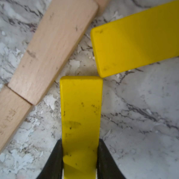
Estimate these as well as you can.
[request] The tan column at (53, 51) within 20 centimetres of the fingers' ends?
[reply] yes
